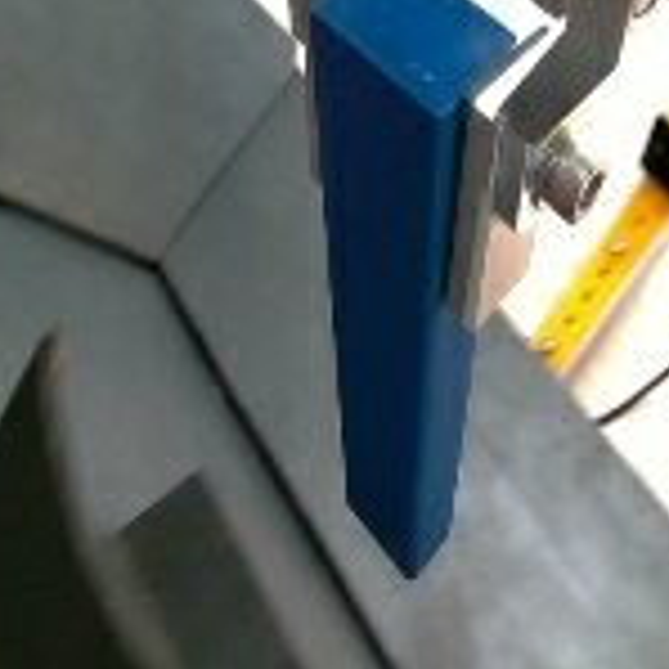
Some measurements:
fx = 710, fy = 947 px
The camera depth at the point at (523, 554) is 42.6 cm.
The camera depth at the point at (235, 585) is 29.1 cm.
The camera depth at the point at (249, 240) is 54.5 cm.
The camera depth at the point at (532, 316) is 60.7 cm.
The camera depth at the point at (69, 150) is 46.6 cm.
The camera depth at the point at (635, 585) is 42.0 cm.
The point at (532, 316) and the point at (635, 585) sit about 22.7 cm from each other.
Taking depth into account, the point at (249, 240) and the point at (177, 294) are 6.4 cm apart.
